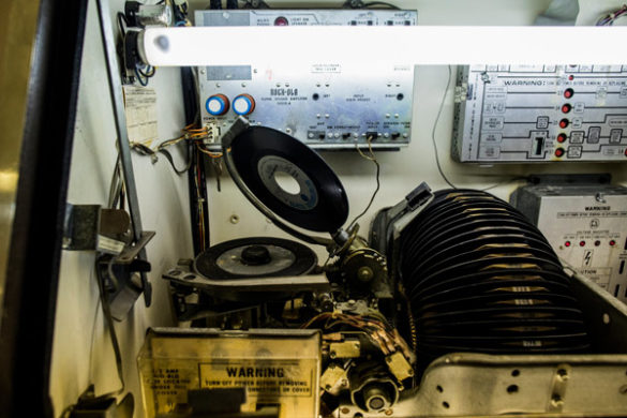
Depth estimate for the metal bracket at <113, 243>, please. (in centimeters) Approximately 54.9 centimetres
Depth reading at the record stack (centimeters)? Approximately 66.1 centimetres
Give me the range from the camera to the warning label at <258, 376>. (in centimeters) Approximately 58.3 centimetres
